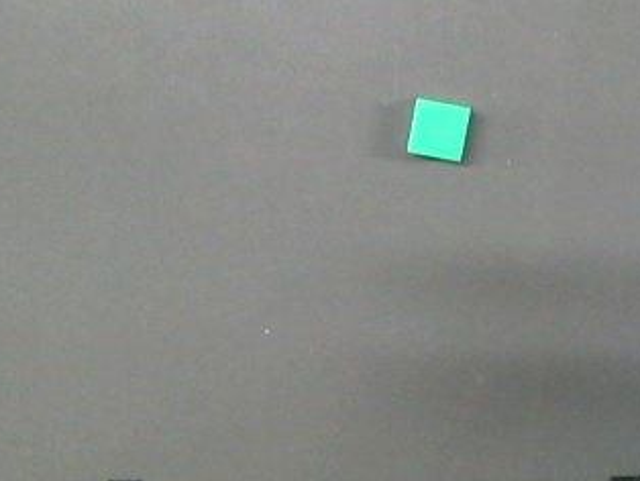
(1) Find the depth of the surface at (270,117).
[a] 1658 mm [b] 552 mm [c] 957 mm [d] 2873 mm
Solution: [b]
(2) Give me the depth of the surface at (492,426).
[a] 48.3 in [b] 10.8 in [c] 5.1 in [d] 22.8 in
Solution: [d]
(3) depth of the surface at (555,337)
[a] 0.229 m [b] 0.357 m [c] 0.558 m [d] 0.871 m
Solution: [c]
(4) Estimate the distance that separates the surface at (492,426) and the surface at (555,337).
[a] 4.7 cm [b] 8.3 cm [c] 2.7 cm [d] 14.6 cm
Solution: [b]
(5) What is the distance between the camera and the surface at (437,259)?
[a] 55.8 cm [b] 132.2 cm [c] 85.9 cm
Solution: [a]
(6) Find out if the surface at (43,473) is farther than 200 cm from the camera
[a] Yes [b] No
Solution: [b]
